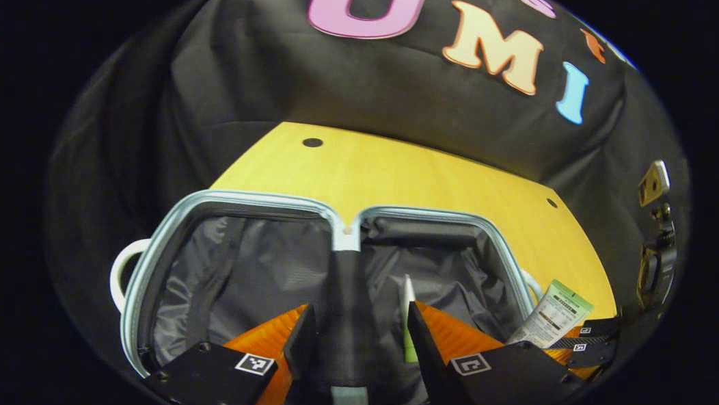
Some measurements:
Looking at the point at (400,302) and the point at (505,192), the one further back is the point at (505,192).
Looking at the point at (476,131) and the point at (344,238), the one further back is the point at (476,131).
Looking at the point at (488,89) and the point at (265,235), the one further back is the point at (488,89).
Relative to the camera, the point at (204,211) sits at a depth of 10 inches.
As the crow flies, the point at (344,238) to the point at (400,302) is 5 inches.
